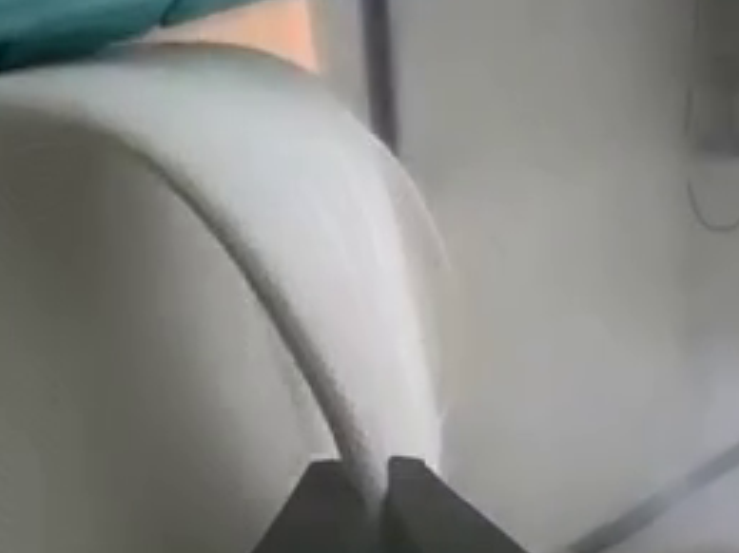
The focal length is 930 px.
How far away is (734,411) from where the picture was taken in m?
2.764

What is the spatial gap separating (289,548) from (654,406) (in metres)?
2.481

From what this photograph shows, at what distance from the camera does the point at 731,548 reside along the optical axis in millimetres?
2825

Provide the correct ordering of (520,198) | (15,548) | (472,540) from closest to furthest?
1. (472,540)
2. (15,548)
3. (520,198)

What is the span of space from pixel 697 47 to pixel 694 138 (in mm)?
224

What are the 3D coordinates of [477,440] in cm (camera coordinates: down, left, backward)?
(33.9, -21.7, -191.2)

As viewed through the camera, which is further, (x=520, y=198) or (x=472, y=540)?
(x=520, y=198)

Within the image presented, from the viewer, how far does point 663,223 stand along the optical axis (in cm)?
237.9

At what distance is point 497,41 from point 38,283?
5.869ft

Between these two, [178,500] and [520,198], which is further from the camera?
[520,198]

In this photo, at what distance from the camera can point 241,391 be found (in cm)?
15.7

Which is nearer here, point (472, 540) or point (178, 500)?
point (472, 540)

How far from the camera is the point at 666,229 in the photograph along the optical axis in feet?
7.847

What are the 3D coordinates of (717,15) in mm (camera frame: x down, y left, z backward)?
(-657, -873, -2474)

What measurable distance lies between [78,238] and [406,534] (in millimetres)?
90

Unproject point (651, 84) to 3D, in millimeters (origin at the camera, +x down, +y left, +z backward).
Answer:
(-452, -660, -2290)

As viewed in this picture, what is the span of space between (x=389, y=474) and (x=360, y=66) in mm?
1548

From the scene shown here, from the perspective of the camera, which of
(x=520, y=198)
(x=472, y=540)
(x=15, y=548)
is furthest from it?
(x=520, y=198)

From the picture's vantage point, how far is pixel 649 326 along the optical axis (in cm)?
236.9

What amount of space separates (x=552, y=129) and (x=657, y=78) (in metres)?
0.444

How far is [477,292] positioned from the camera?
187.5cm

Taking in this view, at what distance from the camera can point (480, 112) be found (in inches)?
72.31

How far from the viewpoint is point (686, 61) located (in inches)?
94.13
